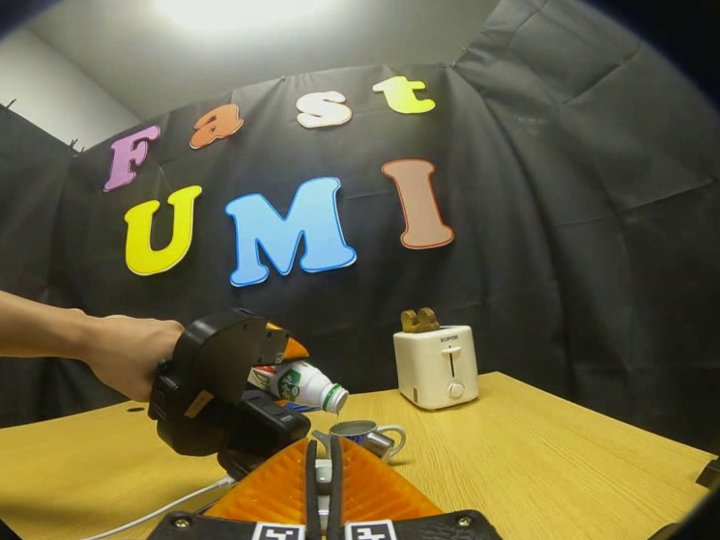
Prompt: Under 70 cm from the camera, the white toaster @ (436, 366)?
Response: yep

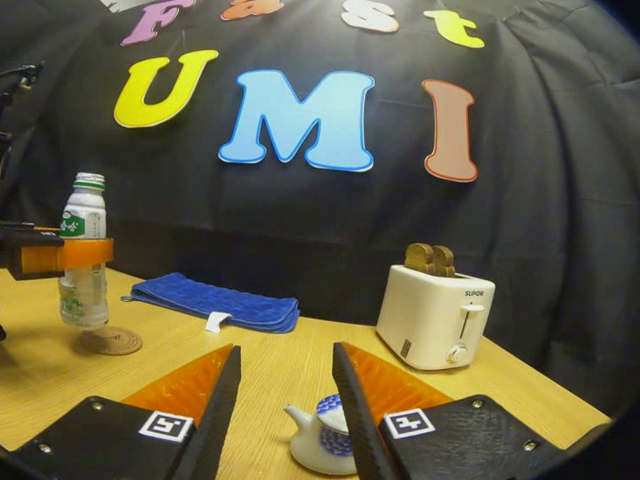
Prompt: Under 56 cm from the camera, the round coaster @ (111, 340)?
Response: yep

